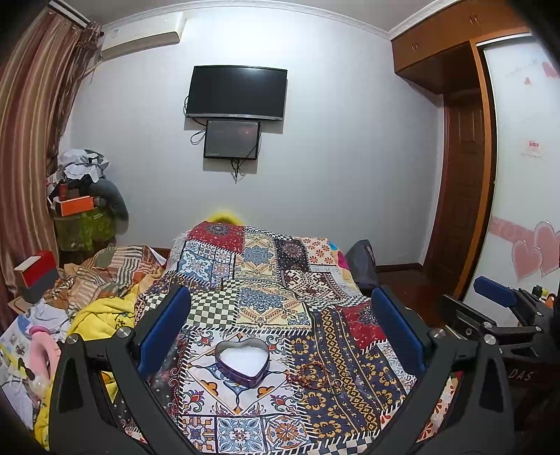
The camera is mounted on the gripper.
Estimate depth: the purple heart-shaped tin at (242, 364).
31.4 centimeters

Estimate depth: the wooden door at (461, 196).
150.2 centimeters

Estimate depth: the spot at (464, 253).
142.0 centimeters

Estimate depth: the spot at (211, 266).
76.9 centimeters

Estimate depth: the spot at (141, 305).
46.2 centimeters

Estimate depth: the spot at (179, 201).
156.1 centimeters

